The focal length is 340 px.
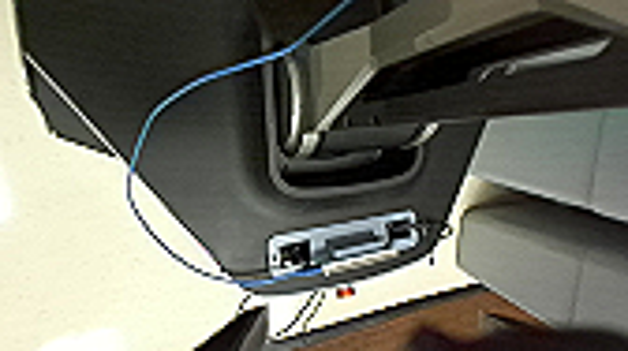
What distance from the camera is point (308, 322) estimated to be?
0.900m

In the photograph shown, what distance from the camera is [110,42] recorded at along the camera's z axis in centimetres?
34.4

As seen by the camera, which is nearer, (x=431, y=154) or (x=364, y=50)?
(x=364, y=50)

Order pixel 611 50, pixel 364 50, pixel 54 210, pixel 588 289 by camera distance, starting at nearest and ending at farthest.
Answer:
pixel 611 50 < pixel 364 50 < pixel 54 210 < pixel 588 289

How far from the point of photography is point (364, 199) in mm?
470

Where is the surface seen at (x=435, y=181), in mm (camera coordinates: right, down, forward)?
(187, 8, 523)

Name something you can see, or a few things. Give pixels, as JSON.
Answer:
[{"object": "blue cable", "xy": [136, 154]}]

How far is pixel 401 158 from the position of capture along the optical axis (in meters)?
0.489

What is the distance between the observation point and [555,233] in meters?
0.831

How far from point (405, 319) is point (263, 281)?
0.749 metres

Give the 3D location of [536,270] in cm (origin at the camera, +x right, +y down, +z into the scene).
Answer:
(55.2, 23.7, 84.0)

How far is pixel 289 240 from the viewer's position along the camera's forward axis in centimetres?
43.0

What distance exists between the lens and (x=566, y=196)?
29.22 inches

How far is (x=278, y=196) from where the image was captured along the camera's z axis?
410mm

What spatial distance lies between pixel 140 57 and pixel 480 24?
325 millimetres

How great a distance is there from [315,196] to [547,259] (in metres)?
0.717

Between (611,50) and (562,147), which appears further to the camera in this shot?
(562,147)

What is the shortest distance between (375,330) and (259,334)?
3.178ft
